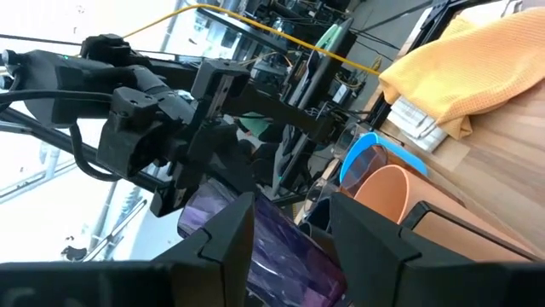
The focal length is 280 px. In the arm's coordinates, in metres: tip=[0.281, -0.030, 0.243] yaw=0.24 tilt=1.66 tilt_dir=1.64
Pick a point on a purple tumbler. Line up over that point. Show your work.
Purple tumbler: pixel (295, 278)
Spot straight below the gripper: below the image
Gap right in the image ≈ -0.094 m
Gap up in the image ≈ 0.122 m
Image right, in the arm's axes = (cos(yaw), sin(yaw)) = (cos(0.24), sin(0.24)) = (0.971, 0.238)
Image up, in the arm's axes = (-sin(yaw), cos(yaw)) = (-0.238, 0.971)
Move = gap right × image right + gap up × image up = -0.094 × (0.971, 0.238) + 0.122 × (-0.238, 0.971) = (-0.120, 0.096) m
Target = tip + move = (0.281, -0.030) + (-0.120, 0.096) = (0.161, 0.066) m
Length of the move = √((-0.120)² + 0.096²) = 0.154 m
Lined up before the move (within 0.02 m)? 0.154 ≥ 0.02, so no
